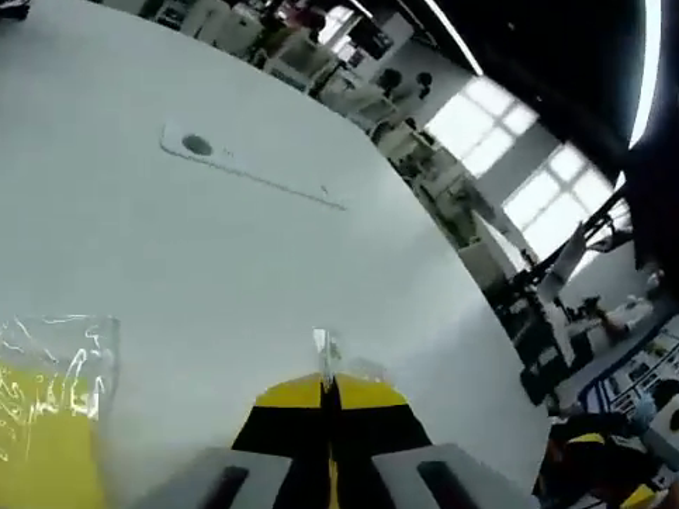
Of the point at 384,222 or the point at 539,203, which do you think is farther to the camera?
the point at 539,203

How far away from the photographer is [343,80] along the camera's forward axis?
289.1 centimetres

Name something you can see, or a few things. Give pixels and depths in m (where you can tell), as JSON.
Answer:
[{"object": "white table", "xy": [225, 250], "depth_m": 0.248}, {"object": "yellow silicone block", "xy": [21, 440]}]

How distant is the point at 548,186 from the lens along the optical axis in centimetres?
388.4

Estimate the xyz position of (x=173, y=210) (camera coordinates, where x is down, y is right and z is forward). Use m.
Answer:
(-0.038, -0.147, 0.233)

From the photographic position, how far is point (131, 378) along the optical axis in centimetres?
13.0

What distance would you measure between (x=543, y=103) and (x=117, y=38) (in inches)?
212.36

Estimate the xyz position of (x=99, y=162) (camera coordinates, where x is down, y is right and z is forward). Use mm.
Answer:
(-80, -217, 194)

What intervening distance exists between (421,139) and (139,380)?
4877 millimetres

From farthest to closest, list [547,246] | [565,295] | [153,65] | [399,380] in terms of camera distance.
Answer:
1. [547,246]
2. [565,295]
3. [153,65]
4. [399,380]

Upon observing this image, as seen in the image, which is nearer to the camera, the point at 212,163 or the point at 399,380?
the point at 399,380

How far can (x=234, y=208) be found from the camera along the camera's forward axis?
29.3 cm

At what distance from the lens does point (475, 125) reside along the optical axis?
15.536 feet

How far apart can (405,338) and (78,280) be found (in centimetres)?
33.8

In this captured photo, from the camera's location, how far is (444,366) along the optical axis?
1.204 ft

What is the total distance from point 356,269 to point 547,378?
0.581 m

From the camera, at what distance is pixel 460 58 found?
484.0 centimetres

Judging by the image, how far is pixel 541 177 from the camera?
13.026 feet
